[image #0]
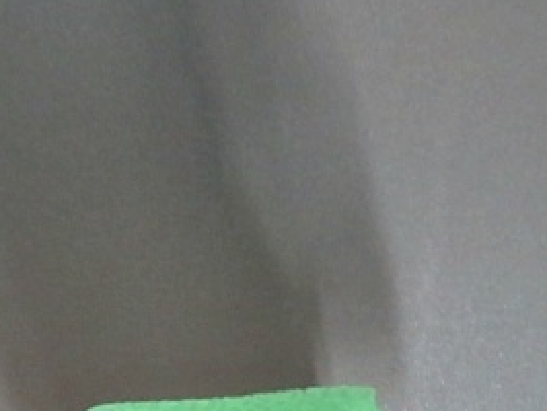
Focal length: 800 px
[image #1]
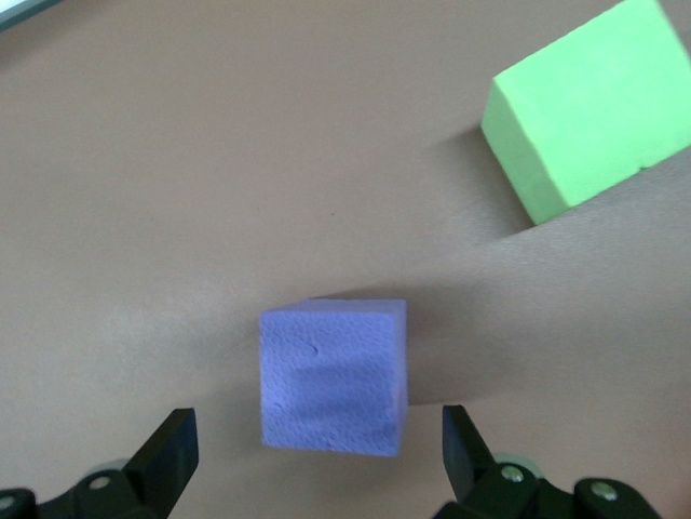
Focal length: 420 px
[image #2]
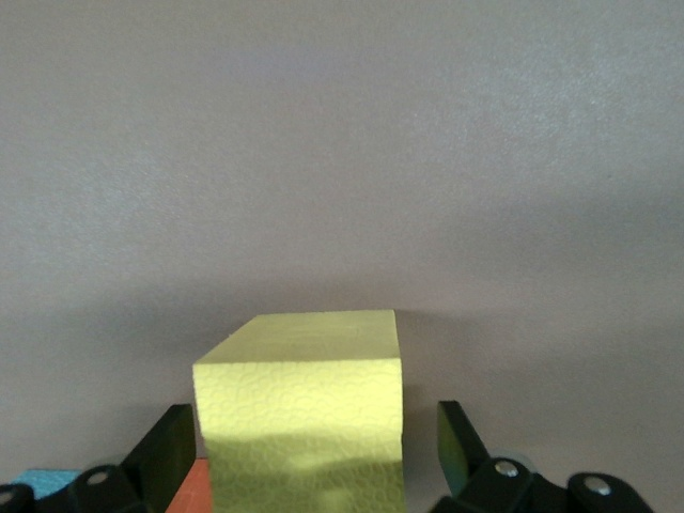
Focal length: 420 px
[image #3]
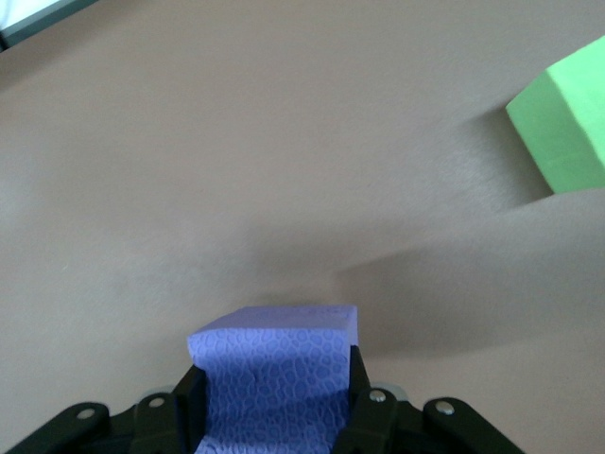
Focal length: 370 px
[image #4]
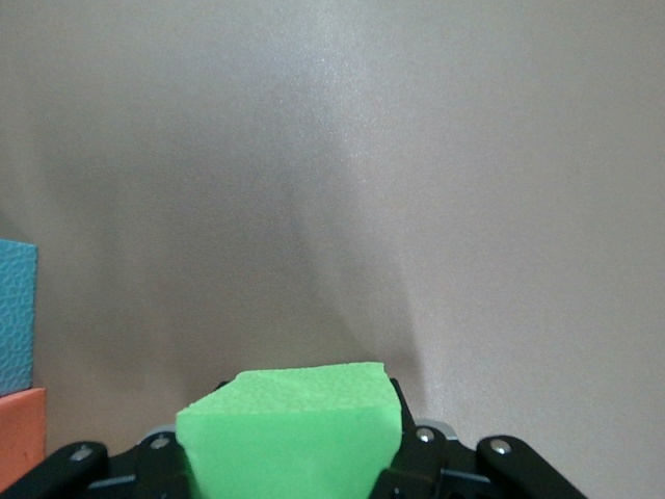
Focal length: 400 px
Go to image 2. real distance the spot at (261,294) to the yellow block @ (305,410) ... 7 cm.
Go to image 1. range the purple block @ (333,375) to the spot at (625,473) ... 16 cm.
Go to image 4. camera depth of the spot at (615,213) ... 18 cm.
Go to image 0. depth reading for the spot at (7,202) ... 20 cm.
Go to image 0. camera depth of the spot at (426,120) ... 20 cm.
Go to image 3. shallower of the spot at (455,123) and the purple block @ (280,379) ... The purple block @ (280,379).
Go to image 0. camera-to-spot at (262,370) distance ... 20 cm.
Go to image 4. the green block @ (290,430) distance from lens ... 10 cm.
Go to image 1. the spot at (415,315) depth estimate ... 23 cm.
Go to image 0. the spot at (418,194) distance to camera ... 20 cm.
